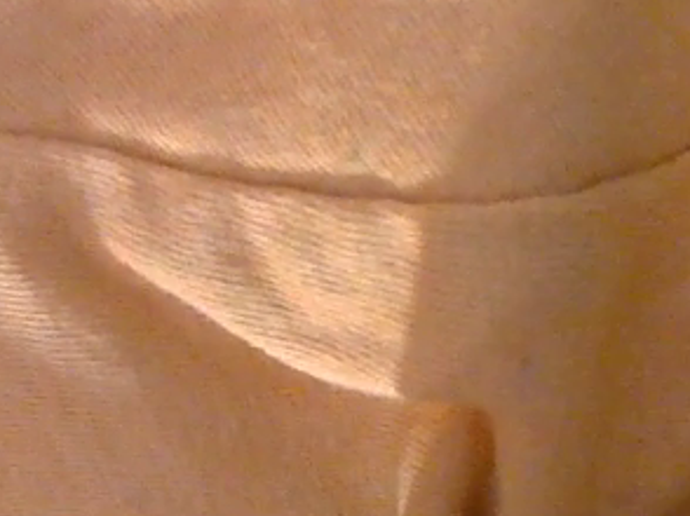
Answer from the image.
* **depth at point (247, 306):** 3.3 inches
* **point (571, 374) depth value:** 3.2 inches
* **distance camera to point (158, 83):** 3.2 inches
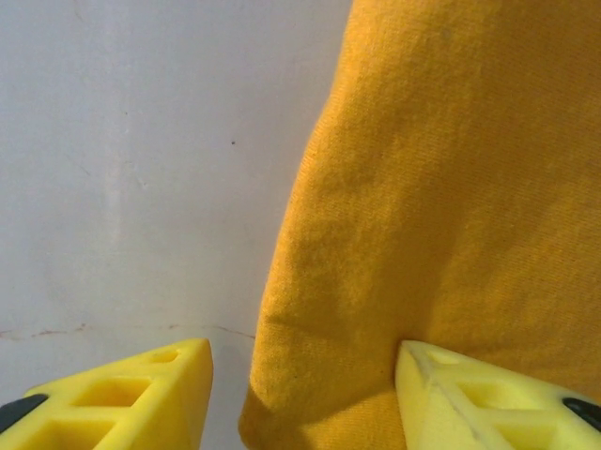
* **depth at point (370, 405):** 3.7 inches
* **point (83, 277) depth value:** 3.7 inches
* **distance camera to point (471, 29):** 2.7 inches
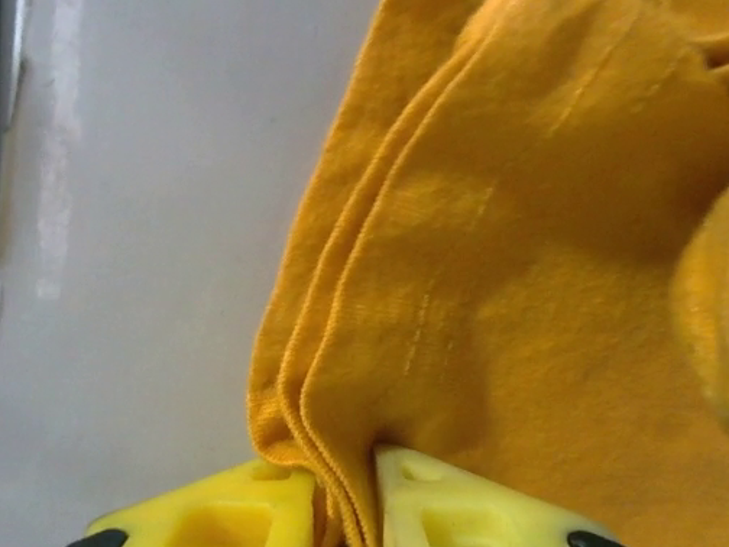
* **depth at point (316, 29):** 2.9 inches
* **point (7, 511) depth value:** 3.8 inches
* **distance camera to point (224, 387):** 3.6 inches
